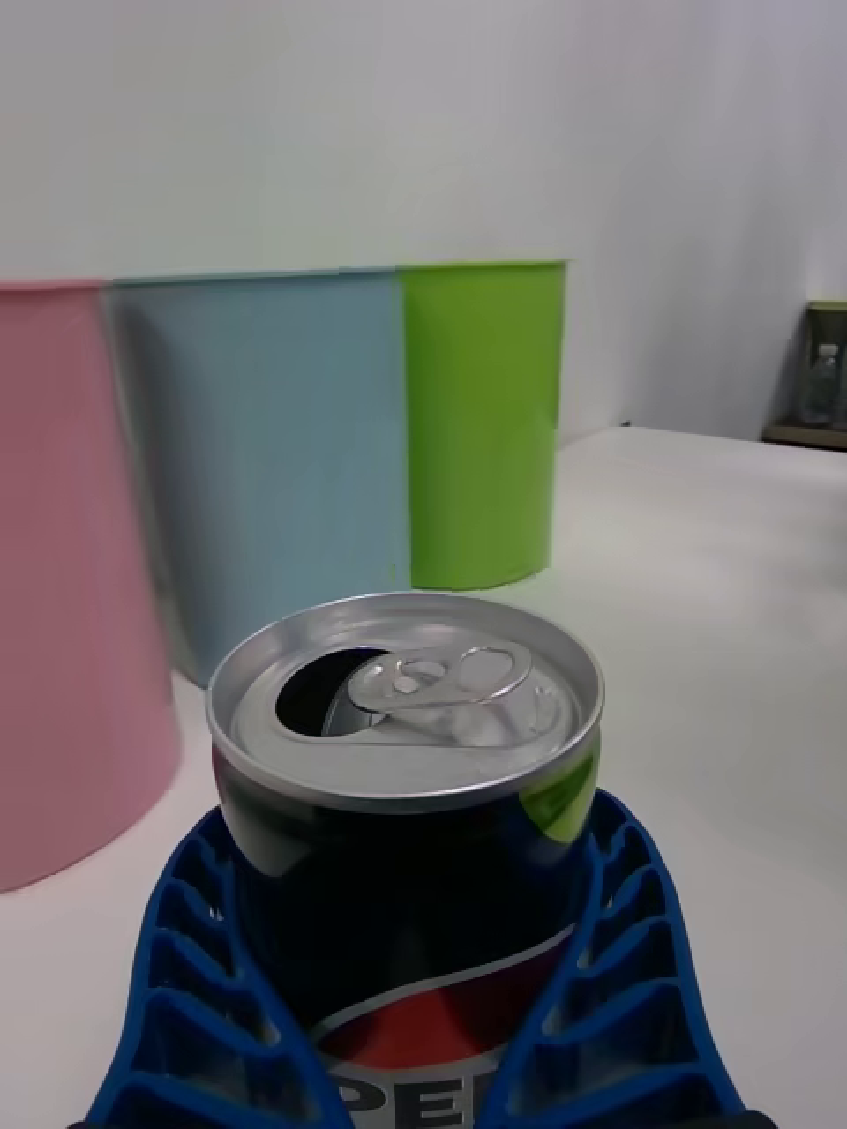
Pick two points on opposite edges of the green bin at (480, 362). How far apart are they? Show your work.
True size ≈ 21.7 cm
Edges: (483, 265), (492, 586)
Apparent size = √((492 − 483)² + (586 − 265)²) = 321 px
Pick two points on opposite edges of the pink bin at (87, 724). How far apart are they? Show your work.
True size ≈ 22.5 cm
Edges: (89, 284), (89, 852)
Apparent size = 852 − 284 = 568 px
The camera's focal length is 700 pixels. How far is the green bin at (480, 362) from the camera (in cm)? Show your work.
Depth = focal length × true size / apparent size = 700 × 21.7 / 321 = 47.3 cm
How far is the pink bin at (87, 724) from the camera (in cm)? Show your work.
Depth = focal length × true size / apparent size = 700 × 22.5 / 568 = 27.7 cm
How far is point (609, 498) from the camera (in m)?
0.685
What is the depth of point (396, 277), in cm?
34.2
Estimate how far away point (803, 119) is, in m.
1.142
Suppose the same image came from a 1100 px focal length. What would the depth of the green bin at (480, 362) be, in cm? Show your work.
Depth = focal length × true size / apparent size = 1100 × 21.7 / 321 = 74.4 cm
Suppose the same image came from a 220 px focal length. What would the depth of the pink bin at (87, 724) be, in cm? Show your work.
Depth = focal length × true size / apparent size = 220 × 22.5 / 568 = 8.7 cm
